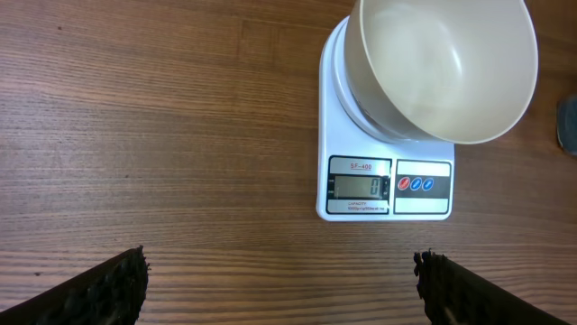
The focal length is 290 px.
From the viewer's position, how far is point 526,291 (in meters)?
0.35

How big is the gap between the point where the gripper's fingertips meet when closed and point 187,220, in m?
0.18

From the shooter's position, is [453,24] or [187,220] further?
[453,24]

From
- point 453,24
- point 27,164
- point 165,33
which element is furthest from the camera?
point 453,24

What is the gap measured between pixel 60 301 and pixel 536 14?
56.4cm

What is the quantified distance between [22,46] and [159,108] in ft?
0.37

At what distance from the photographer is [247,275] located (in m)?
0.27

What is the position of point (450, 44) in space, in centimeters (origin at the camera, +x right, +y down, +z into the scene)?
(16.3, -11.9, 29.2)

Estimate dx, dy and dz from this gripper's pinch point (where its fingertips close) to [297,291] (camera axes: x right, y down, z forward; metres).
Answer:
(0.009, 0.087, 0.180)

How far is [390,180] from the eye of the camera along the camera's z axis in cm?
29.0

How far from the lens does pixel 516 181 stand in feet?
1.18

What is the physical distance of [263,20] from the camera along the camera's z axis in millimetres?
291

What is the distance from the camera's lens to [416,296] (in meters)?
0.31

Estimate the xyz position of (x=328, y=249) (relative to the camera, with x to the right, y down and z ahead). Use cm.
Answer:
(3.9, 8.5, 28.7)

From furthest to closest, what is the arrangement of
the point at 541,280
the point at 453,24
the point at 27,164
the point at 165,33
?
the point at 541,280 → the point at 453,24 → the point at 165,33 → the point at 27,164

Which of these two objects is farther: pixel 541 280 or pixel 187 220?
pixel 541 280

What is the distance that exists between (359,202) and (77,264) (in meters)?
0.24

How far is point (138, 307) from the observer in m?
0.09

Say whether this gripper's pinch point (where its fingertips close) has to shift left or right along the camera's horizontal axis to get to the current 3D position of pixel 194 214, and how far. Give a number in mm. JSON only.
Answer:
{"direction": "left", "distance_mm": 82}

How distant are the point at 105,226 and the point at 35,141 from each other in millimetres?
86

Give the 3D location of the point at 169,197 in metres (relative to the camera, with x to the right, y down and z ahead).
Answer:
(-0.104, 0.029, 0.253)

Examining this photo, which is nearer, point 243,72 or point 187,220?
point 187,220

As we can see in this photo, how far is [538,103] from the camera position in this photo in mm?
383

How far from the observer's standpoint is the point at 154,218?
0.25m

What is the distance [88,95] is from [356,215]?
25.9 cm

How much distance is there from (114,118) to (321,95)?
18.5cm

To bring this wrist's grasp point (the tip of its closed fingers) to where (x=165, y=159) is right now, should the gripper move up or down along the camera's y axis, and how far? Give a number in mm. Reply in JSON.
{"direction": "up", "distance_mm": 37}
